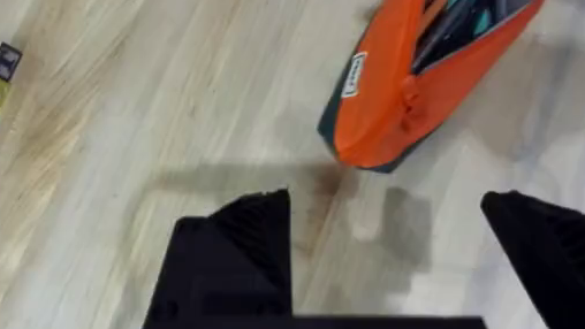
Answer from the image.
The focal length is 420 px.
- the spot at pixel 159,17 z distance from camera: 0.384 m.
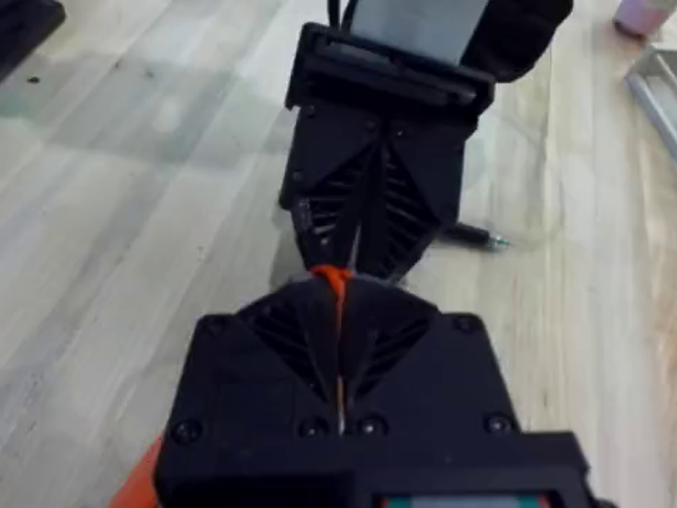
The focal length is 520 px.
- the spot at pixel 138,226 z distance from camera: 0.338 m.
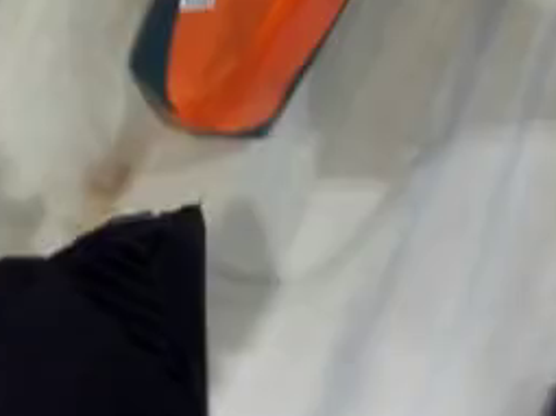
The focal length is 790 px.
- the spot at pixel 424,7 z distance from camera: 0.453 m.
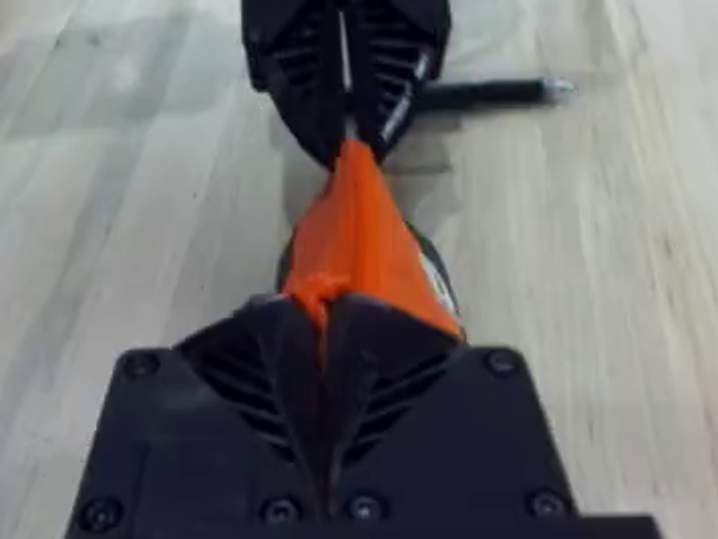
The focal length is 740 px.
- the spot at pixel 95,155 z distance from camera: 0.422 m.
